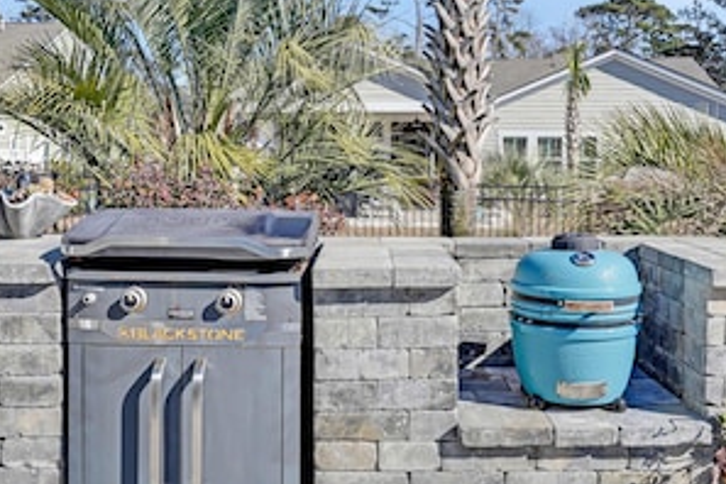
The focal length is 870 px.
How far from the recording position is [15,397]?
331cm

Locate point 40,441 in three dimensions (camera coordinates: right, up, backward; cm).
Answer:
(-120, -74, -333)

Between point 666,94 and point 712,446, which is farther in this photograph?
point 666,94

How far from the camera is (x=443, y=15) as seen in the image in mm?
9245

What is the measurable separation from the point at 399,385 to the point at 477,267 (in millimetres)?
1398

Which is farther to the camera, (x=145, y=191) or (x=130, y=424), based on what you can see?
(x=145, y=191)

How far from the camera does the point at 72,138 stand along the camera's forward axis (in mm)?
6614

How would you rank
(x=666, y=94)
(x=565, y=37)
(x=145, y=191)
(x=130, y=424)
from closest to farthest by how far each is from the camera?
(x=130, y=424)
(x=145, y=191)
(x=666, y=94)
(x=565, y=37)

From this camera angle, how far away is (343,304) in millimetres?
3236

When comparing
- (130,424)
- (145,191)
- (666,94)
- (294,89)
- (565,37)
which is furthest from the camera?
(565,37)

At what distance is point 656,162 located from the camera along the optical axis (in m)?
5.52

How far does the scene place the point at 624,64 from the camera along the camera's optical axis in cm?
2130

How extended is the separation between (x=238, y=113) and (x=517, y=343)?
4334 millimetres

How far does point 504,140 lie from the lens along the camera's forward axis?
71.3ft

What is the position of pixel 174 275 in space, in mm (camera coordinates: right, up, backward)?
(-673, -114, -3154)

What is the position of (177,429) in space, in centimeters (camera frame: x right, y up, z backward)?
(-66, -66, -318)

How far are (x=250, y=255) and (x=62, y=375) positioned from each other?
0.87 m

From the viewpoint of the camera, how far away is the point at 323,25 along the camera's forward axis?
727 centimetres

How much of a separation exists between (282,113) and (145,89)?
1.12 metres

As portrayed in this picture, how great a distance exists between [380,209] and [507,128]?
1479 cm

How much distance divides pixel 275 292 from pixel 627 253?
1913 mm

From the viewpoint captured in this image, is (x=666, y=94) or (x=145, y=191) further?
(x=666, y=94)

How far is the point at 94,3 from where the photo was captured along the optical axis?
6.81 m
